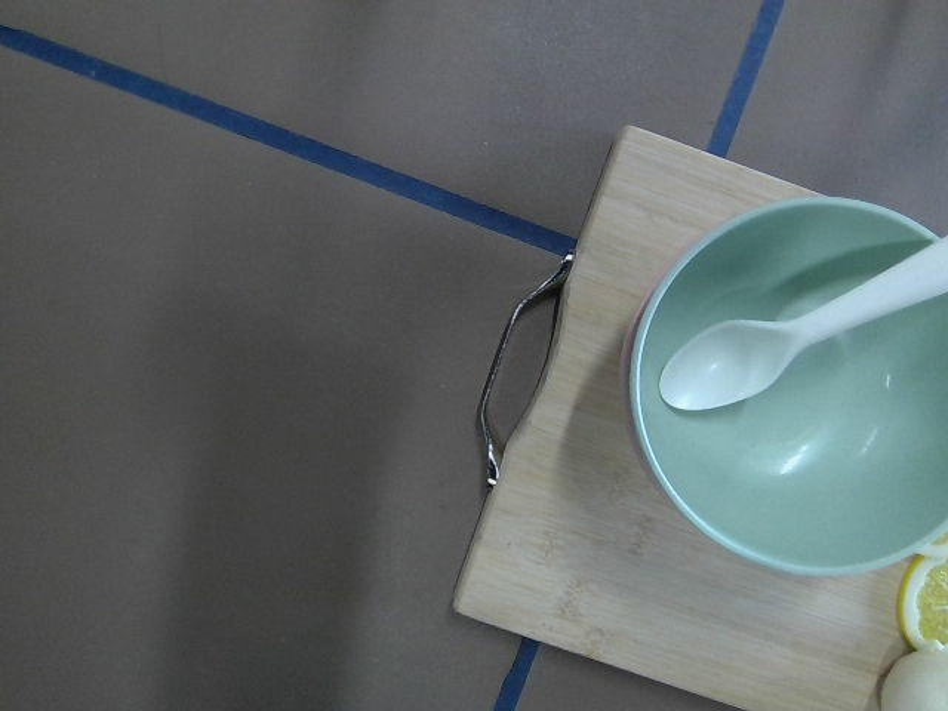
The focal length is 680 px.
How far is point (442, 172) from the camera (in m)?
0.322
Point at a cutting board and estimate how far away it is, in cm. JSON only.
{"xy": [584, 563], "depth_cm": 31.9}
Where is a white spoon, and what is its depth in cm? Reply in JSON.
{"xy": [735, 359], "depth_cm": 28.2}
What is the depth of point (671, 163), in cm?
31.1
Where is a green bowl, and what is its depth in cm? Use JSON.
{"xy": [818, 477], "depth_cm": 28.6}
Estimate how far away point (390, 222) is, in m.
0.321
